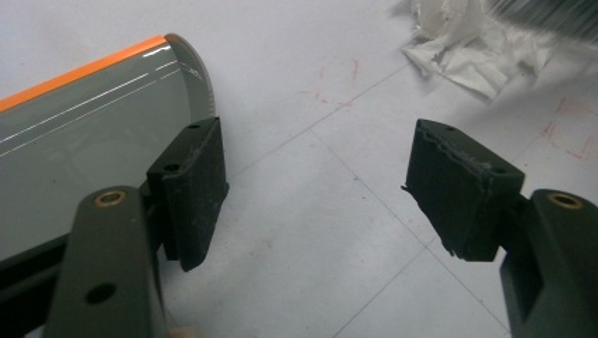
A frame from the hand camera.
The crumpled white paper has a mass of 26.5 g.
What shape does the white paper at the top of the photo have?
Crumpled and irregular
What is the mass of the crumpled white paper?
The crumpled white paper has a mass of 26.5 g.
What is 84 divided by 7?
12
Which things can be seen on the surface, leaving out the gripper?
A grey dustpan-like object with an orange edge, crumpled white paper and a blurry bristly object
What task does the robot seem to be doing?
Possibly sweeping up crumpled paper
Point x=287, y=197 — depth?
162 mm
